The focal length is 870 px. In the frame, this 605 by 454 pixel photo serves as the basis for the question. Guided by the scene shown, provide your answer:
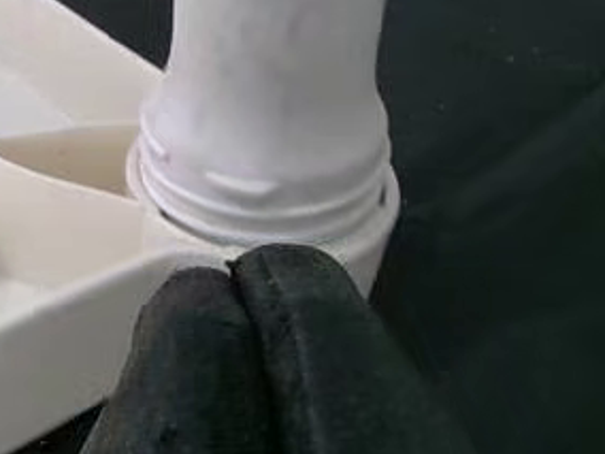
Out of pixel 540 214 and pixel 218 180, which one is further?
pixel 540 214

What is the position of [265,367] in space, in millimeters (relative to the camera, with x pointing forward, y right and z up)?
(75, -3, -12)

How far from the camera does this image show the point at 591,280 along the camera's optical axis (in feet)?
0.700

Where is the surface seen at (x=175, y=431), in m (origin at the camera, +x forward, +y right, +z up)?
(0.065, -0.010, -0.015)

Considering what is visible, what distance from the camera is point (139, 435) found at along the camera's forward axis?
0.066 m

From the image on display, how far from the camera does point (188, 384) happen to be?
69 mm

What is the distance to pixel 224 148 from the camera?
15.1 cm

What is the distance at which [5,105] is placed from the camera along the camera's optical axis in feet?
0.800

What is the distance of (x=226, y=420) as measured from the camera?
66 millimetres

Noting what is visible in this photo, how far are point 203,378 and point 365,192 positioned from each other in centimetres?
9.4

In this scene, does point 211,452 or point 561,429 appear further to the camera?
point 561,429

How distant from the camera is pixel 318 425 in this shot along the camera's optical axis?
66 millimetres

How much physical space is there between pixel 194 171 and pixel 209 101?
0.013 m

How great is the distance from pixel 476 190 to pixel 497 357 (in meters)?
0.056

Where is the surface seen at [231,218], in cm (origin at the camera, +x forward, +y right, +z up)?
(15.2, -1.3, 0.1)

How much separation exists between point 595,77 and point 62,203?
188mm

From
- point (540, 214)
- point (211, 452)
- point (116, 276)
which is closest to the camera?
point (211, 452)

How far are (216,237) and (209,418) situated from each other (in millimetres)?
88

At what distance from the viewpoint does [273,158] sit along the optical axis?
0.495 feet

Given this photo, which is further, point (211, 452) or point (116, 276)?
point (116, 276)

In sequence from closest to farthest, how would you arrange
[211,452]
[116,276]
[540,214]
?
1. [211,452]
2. [116,276]
3. [540,214]

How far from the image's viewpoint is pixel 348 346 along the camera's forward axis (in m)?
0.074

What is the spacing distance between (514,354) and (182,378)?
134 mm
